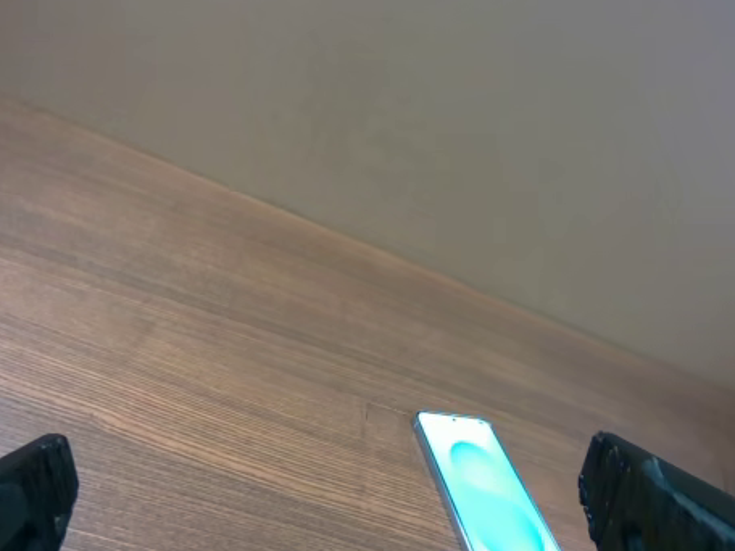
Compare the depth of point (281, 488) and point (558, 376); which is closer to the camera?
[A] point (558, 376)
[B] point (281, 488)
[B] point (281, 488)
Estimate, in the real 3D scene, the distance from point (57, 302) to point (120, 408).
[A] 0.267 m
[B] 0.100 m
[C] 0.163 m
[B] 0.100 m
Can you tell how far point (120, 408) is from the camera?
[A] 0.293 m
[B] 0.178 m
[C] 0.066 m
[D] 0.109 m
[A] 0.293 m
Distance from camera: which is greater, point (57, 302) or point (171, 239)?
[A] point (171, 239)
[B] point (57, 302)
[A] point (171, 239)
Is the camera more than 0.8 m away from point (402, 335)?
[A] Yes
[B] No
[B] No
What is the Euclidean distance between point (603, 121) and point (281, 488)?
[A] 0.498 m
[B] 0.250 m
[A] 0.498 m
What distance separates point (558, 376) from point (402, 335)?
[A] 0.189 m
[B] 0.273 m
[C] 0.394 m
[A] 0.189 m
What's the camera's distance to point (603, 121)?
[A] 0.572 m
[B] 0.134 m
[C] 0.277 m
[A] 0.572 m
